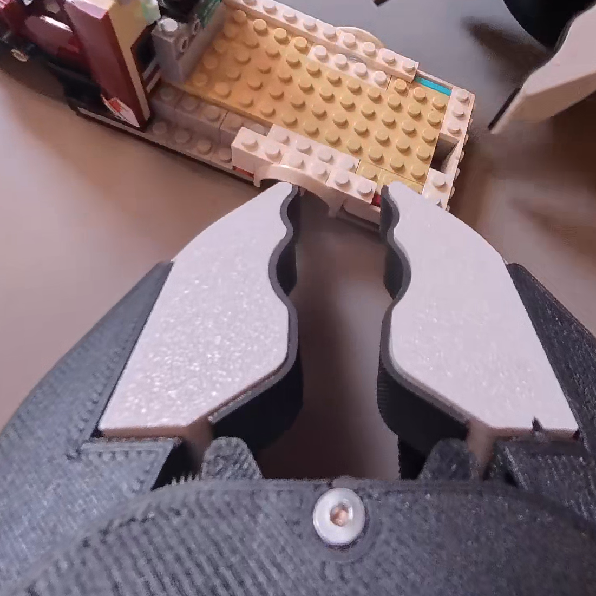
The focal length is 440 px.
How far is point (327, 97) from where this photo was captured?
144mm

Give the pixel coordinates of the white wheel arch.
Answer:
(306, 176)

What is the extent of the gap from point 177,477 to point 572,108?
0.717 ft

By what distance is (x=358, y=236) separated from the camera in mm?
158

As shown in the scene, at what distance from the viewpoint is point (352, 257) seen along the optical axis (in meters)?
0.156

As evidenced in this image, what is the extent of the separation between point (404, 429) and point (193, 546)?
0.038 m

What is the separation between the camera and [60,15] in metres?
0.125

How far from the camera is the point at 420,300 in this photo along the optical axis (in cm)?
8.4

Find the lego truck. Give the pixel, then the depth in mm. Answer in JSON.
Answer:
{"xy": [318, 103], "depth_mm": 143}

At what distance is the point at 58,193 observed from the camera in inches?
5.85

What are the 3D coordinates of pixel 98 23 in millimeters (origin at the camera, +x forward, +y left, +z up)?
(102, 49, 69)

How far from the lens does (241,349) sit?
79 millimetres

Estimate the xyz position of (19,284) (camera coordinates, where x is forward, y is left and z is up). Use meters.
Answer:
(0.143, 0.082, 0.007)

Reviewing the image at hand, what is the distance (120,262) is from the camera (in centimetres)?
14.7
